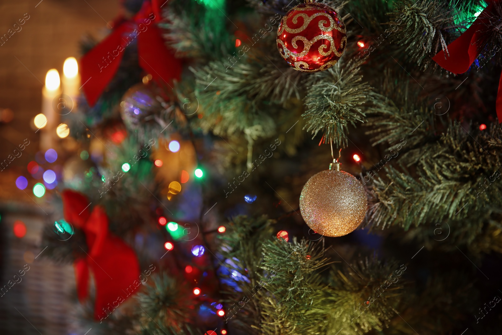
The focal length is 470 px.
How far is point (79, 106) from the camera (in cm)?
82.1
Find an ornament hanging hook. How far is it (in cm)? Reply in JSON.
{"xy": [335, 160], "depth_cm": 49.6}
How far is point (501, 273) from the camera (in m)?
0.63
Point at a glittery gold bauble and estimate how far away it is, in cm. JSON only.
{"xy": [333, 203], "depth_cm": 46.4}
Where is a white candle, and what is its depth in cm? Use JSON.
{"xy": [49, 109], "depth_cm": 91.5}
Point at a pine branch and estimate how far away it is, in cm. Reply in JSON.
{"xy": [335, 102], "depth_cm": 46.6}
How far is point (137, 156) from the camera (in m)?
0.74
